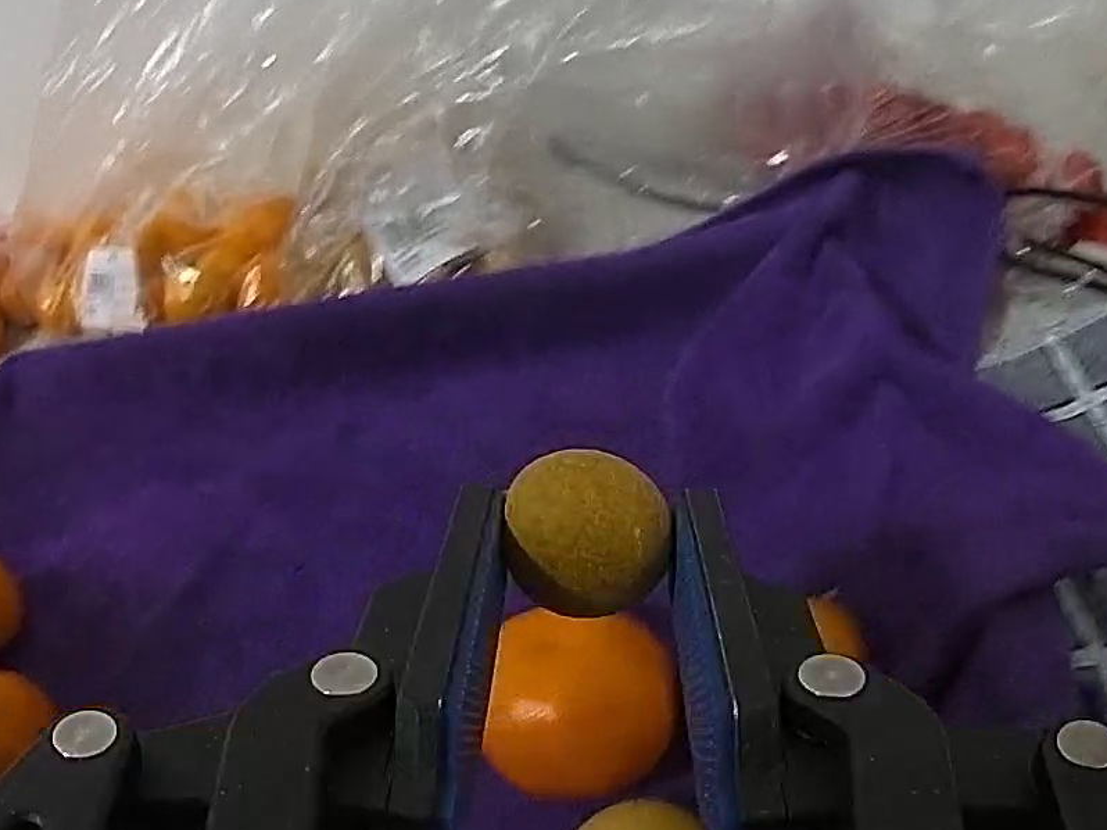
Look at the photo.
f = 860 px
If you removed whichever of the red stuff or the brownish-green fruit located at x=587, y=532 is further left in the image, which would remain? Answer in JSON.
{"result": "the red stuff"}
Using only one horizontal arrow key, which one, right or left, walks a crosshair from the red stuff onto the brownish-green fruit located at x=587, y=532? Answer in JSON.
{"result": "left"}
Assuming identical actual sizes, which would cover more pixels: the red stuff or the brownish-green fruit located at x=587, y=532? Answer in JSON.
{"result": "the brownish-green fruit"}
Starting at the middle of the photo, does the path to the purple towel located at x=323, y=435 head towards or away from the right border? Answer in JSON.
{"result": "away from"}
